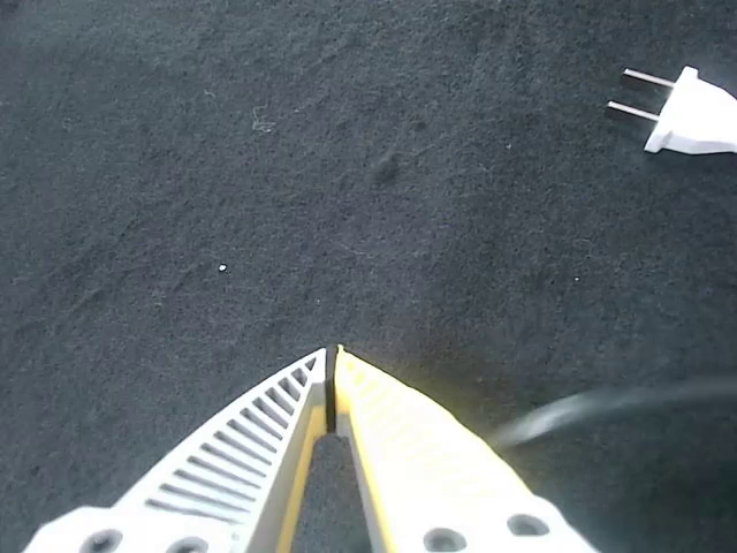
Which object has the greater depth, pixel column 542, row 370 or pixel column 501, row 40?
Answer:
pixel column 501, row 40
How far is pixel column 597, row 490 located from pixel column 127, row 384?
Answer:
14.2 cm
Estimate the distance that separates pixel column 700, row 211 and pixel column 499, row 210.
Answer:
5.6 cm
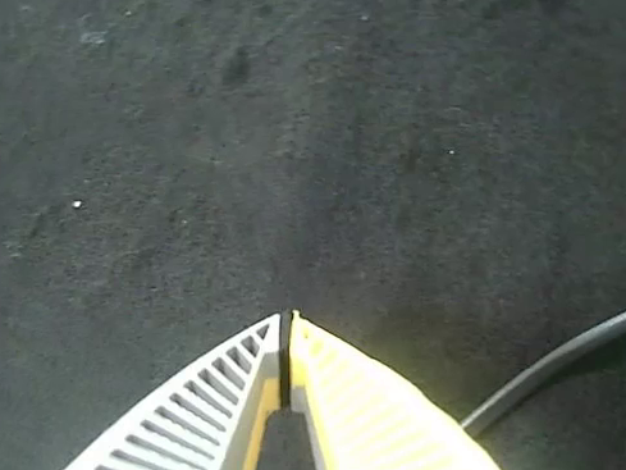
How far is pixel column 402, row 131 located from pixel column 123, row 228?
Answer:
8.5 cm
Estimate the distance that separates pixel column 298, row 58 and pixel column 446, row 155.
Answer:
5.1 cm
